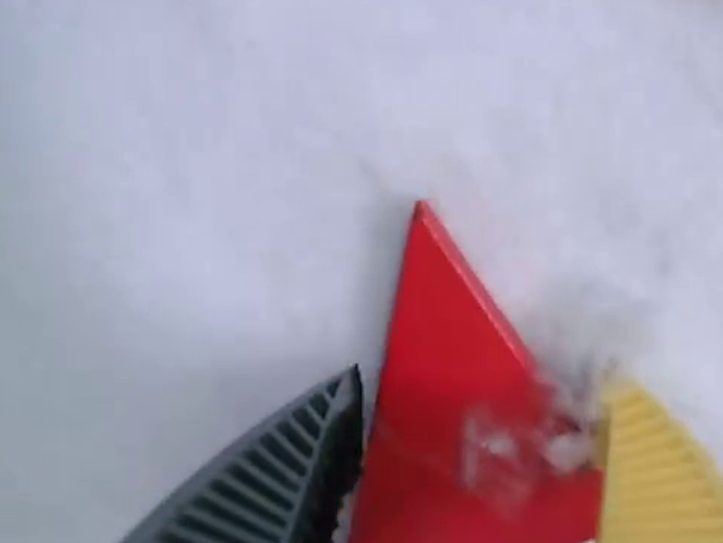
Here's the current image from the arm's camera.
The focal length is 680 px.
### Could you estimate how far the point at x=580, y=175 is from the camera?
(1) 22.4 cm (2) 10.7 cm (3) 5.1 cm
(2)

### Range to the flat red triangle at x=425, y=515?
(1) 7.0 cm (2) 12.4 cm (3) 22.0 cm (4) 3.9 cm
(2)

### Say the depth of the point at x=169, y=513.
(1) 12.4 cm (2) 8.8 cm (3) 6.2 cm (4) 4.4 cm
(2)

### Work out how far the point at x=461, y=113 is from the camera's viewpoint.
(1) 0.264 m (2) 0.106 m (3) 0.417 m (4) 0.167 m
(2)

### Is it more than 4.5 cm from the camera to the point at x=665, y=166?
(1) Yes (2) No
(1)

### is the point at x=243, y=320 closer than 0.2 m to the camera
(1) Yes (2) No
(1)

